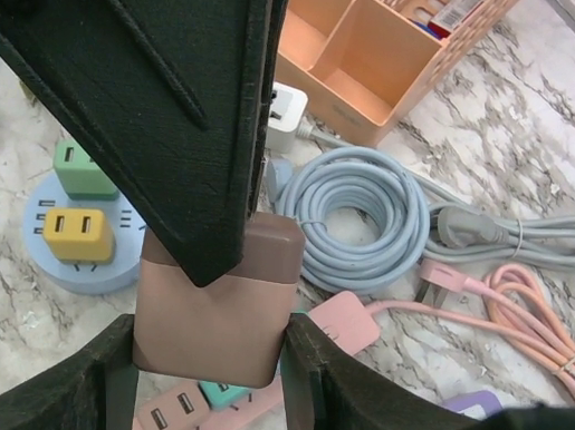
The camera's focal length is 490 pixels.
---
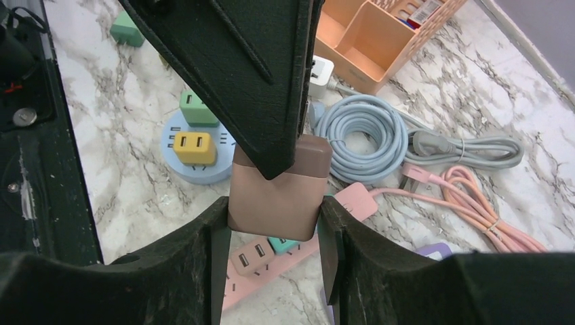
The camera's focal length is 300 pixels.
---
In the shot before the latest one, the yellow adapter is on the left.
